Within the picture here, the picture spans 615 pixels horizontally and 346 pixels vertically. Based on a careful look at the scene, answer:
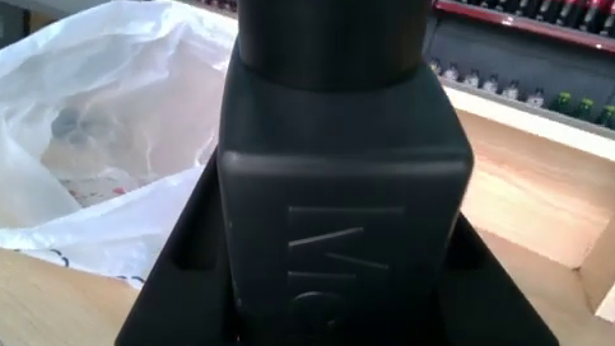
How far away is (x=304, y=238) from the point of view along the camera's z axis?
0.063 metres

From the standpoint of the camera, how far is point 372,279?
0.070 m

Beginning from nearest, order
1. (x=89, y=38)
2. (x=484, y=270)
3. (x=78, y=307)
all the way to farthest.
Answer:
1. (x=484, y=270)
2. (x=78, y=307)
3. (x=89, y=38)

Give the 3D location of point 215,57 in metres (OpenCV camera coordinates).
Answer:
(-0.096, -0.120, 0.424)

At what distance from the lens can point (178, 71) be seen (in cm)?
43.5

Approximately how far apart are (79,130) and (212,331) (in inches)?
18.61

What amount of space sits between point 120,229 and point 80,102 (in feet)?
0.722

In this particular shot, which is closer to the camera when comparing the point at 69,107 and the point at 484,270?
the point at 484,270

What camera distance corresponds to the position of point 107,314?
0.290 m

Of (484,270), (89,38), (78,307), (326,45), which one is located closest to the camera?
(326,45)

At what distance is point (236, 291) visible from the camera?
2.84 inches

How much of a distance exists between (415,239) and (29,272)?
33.5 centimetres

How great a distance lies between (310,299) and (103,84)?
42.7 centimetres

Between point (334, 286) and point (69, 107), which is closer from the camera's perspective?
point (334, 286)

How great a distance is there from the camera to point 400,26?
0.062 metres

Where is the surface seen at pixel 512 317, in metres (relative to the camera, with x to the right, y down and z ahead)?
(0.036, 0.025, 0.074)

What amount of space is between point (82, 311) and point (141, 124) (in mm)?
254

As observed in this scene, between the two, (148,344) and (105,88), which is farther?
(105,88)

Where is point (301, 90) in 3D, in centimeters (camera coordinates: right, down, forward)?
(-0.1, -1.3, 6.6)

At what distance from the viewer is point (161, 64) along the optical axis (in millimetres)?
424

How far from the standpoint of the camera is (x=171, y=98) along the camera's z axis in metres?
0.463

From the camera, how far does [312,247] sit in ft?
0.212

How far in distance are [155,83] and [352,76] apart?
42.7 cm
